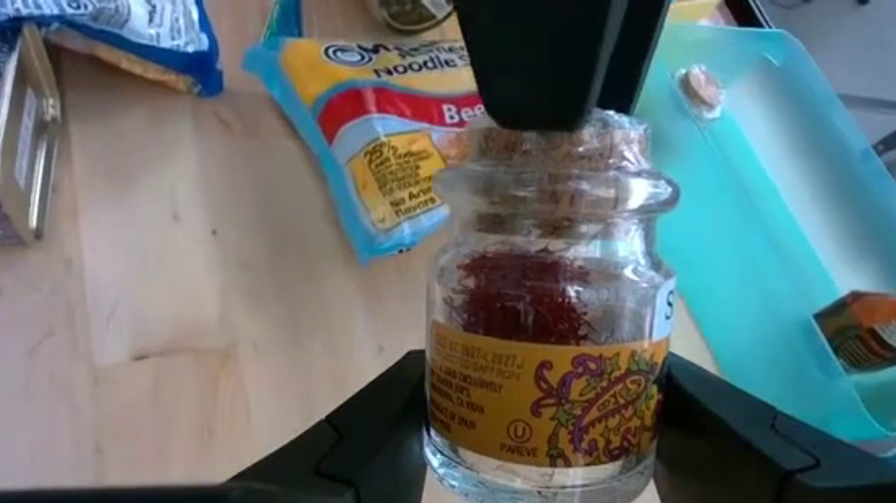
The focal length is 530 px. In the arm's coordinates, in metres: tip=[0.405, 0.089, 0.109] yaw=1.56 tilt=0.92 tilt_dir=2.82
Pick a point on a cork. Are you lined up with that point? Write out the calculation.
Cork: at (545, 147)
Spot straight below the gripper: (544, 376)
Error right in the picture: about -0.022 m
Error up in the picture: about 0.017 m
Picture right, in the arm's axes = (cos(yaw), sin(yaw)) = (cos(1.56), sin(1.56)) = (0.011, 1.000)
Picture up, in the arm's axes = (-sin(yaw), cos(yaw)) = (-1.000, 0.011)
Move = error right * picture right + error up * picture up = -0.022 * (0.011, 1.000) + 0.017 * (-1.000, 0.011) = (-0.017, -0.022) m
New position = tip + move = (0.405, 0.089) + (-0.017, -0.022) = (0.388, 0.067) m
Distance to move = sqrt((-0.017)^2 + (-0.022)^2) = 0.028 m
Lined up (within 0.02 m)? 0.028 >= 0.02, so no
